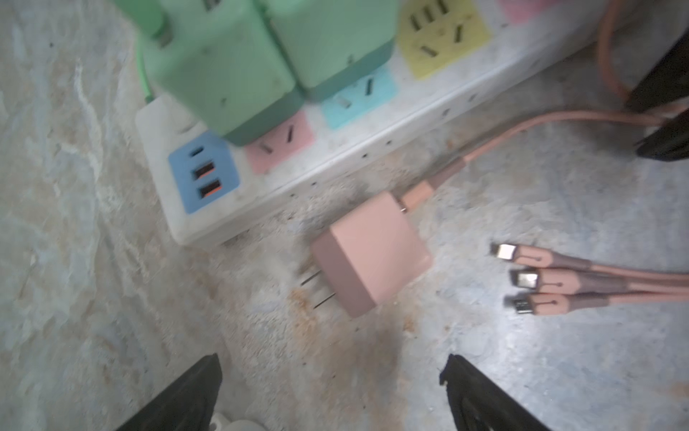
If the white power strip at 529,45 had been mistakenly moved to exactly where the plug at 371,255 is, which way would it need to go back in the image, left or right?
Right.
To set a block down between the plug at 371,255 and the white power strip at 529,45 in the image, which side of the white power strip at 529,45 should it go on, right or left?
Left.
